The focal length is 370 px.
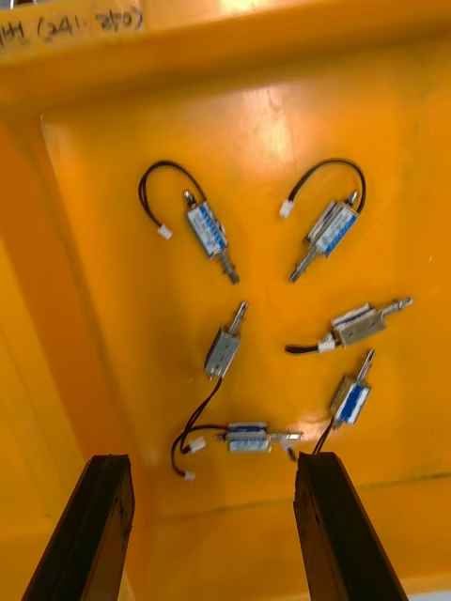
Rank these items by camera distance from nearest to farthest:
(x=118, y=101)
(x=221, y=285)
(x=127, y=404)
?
1. (x=118, y=101)
2. (x=221, y=285)
3. (x=127, y=404)

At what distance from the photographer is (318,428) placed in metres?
0.27

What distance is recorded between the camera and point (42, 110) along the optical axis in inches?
7.67

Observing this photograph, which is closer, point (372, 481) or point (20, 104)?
point (20, 104)

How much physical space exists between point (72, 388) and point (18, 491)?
15.0 cm

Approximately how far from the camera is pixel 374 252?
22.5 cm

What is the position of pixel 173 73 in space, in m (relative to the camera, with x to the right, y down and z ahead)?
(-0.021, -0.108, 0.181)

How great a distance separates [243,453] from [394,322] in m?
0.14

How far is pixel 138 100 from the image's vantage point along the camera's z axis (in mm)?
197

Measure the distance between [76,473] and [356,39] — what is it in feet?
0.88

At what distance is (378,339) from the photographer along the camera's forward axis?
0.807 feet

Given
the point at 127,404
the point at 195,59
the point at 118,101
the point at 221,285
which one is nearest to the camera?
the point at 195,59

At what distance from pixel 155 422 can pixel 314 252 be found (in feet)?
0.54

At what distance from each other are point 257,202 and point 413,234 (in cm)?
9.7

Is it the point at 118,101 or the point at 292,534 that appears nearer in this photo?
the point at 118,101

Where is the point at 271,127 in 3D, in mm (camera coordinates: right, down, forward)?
(30, -90, 202)

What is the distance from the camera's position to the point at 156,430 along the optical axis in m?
0.27

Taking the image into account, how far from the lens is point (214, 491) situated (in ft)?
0.95

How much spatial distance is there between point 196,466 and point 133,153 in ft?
0.74

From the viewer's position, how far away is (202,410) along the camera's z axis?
265mm

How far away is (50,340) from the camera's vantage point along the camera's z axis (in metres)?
0.19

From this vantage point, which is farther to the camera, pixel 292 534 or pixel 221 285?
pixel 292 534

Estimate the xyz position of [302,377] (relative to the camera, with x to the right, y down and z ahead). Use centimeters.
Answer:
(5.9, 6.0, 25.6)
